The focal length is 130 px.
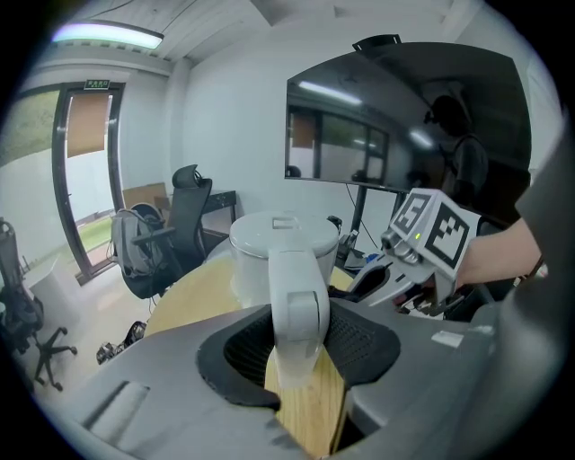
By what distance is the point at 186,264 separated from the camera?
2.637 feet

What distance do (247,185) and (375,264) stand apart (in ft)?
4.193

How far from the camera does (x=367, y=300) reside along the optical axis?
0.134 metres

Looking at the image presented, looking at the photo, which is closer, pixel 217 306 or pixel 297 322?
pixel 297 322

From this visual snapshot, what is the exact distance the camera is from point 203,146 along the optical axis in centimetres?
123.9

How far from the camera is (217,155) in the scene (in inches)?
48.09

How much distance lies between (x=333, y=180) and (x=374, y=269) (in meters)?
0.575

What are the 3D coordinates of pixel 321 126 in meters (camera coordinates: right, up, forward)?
(0.157, 0.535, 0.584)

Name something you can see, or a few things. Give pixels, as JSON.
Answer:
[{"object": "small green light", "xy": [417, 237]}]

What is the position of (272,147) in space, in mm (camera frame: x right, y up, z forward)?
(-148, 687, 1016)

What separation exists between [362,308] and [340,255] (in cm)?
62.0

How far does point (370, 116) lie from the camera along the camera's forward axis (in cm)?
41.5

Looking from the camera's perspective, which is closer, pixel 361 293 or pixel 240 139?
pixel 361 293

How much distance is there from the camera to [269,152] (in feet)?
3.409

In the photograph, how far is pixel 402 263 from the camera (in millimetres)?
128

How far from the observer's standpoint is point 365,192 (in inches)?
25.75

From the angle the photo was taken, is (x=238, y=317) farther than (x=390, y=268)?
No

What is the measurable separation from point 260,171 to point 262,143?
24.3 centimetres
